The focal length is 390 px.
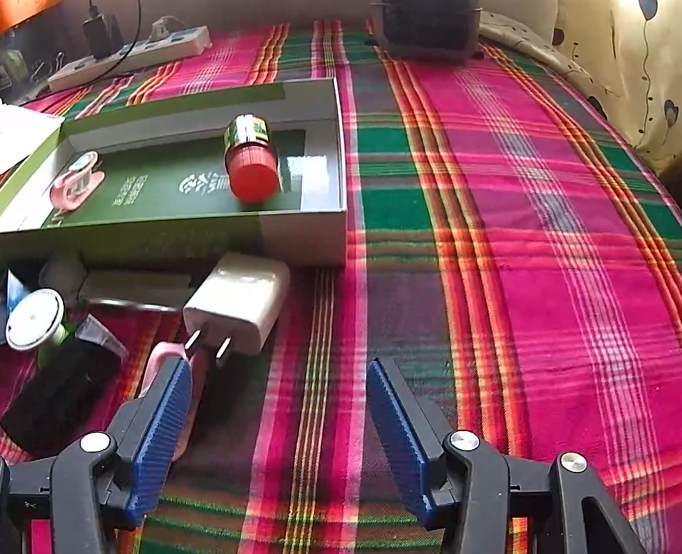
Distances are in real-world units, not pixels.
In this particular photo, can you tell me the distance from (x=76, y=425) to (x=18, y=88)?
2.303 feet

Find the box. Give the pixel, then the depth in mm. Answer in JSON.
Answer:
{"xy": [316, 228], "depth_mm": 170}

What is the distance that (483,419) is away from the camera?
14.1 centimetres

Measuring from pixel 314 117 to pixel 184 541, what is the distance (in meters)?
0.27

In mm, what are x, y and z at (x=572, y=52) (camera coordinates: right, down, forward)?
(388, -344, 469)

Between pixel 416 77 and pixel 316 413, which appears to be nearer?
pixel 316 413

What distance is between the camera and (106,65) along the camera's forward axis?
420 millimetres

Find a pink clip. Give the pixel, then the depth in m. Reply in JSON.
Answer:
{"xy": [76, 181], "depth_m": 0.223}

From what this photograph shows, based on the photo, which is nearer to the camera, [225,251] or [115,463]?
[115,463]

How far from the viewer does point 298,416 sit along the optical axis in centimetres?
14.4

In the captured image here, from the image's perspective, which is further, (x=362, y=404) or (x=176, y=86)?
(x=176, y=86)

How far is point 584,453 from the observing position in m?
0.13

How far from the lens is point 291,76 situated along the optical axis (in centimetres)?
35.4

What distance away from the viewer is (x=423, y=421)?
88 millimetres

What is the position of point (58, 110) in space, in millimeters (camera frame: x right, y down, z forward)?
(-355, -218, 372)

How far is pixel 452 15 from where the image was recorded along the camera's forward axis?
13.13 inches

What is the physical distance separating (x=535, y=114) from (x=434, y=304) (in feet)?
0.80

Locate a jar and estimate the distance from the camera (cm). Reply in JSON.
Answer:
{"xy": [253, 155], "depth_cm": 20.2}

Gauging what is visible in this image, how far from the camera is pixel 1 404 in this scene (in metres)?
0.14

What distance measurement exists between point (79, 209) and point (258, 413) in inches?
7.78

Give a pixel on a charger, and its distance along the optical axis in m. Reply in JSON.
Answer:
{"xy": [240, 298], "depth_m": 0.148}
